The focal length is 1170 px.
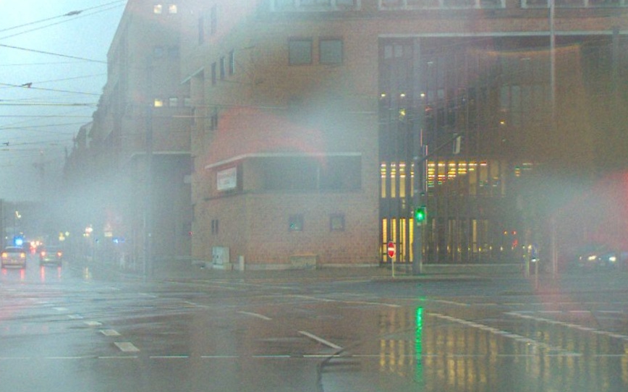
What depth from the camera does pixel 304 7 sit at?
69233 mm

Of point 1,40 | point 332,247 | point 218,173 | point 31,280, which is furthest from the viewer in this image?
point 218,173

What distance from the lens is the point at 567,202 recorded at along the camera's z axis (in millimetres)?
44444

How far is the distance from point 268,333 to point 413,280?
25.6 m

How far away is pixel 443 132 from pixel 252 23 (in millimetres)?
12763

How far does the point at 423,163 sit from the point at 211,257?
22.5m

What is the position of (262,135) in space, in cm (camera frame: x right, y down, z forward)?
(-302, -337, 6886)

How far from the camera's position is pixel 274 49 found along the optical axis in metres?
69.1

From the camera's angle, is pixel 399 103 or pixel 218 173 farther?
pixel 218 173

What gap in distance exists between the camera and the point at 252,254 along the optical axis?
225 feet

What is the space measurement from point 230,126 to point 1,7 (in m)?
60.6

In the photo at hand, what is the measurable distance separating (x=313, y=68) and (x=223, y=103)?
28.8ft

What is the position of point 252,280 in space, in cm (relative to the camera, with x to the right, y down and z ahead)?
(-360, 473, 6866)

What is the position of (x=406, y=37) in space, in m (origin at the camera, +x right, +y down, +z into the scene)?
(5.42, -8.84, 69.19)

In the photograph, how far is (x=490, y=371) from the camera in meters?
44.5

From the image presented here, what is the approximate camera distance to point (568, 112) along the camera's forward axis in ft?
146

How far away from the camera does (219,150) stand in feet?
251

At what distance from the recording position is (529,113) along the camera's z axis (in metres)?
44.7

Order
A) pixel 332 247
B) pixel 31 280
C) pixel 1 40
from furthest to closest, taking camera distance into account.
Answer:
pixel 332 247 > pixel 31 280 > pixel 1 40

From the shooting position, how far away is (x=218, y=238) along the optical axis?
251 feet

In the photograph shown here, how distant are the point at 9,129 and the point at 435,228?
5545 centimetres

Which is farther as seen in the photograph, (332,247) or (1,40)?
(332,247)
